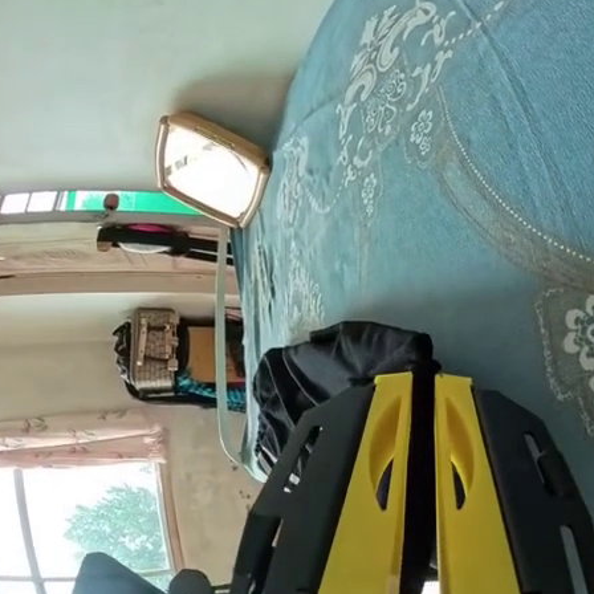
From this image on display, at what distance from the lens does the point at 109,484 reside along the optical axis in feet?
8.457

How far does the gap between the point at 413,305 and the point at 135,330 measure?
7.163 feet

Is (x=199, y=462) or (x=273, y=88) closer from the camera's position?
(x=273, y=88)

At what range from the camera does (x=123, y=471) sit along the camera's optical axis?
8.631ft

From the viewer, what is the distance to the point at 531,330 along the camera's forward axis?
0.165 meters

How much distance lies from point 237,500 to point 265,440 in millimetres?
2496

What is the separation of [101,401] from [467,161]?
300.5cm

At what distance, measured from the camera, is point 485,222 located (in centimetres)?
21.1

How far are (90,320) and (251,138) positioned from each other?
1.903m

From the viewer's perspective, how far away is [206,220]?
4.294 feet

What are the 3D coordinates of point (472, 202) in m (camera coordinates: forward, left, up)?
(0.226, -0.110, 0.067)

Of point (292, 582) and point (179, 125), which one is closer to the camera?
point (292, 582)

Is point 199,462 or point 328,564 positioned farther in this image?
point 199,462

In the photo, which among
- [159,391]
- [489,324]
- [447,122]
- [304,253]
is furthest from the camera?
[159,391]

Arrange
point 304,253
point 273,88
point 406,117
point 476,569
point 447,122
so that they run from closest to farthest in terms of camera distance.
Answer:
point 476,569 → point 447,122 → point 406,117 → point 304,253 → point 273,88

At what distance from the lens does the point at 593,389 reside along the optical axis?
122mm

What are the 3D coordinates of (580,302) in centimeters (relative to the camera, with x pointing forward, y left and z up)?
(13.8, -12.7, 0.3)

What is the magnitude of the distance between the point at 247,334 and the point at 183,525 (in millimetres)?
2255

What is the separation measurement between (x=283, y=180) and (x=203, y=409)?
237.9cm

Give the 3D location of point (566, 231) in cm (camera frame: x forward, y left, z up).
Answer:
(15.1, -12.7, 3.9)

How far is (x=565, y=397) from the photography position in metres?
0.136

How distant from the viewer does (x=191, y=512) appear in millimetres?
2575

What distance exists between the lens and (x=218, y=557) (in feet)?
8.214
